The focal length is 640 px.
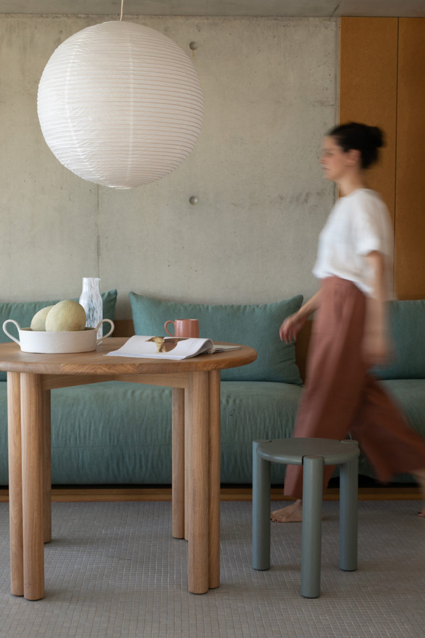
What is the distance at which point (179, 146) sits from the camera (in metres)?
2.15

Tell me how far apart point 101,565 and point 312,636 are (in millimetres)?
797

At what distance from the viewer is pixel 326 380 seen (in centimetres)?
236

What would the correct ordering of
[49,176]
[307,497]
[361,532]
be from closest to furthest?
1. [307,497]
2. [361,532]
3. [49,176]

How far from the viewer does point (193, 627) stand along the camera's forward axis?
1.80m

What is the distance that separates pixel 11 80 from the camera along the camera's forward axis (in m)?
3.69

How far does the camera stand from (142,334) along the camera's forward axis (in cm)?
350

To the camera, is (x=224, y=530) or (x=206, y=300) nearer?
(x=224, y=530)

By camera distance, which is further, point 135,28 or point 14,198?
point 14,198

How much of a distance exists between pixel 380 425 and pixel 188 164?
2.03 meters

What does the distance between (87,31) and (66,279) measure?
74.7 inches

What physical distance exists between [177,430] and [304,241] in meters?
1.78

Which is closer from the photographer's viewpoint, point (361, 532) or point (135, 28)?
point (135, 28)

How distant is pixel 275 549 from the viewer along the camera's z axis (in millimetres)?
2361

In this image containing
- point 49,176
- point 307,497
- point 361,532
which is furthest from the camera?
point 49,176

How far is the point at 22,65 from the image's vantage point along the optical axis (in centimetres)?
369

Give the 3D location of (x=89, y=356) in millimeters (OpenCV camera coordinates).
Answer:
(-375, 114, 1962)

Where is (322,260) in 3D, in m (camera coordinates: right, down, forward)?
(0.42, -0.22, 2.44)

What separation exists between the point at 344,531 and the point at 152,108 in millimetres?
1521

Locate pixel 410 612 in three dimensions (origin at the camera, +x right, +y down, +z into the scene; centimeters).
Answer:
(58, 86, 190)

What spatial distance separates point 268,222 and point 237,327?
2.40 ft

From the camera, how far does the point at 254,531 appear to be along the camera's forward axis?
7.11ft

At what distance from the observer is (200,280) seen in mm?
3811
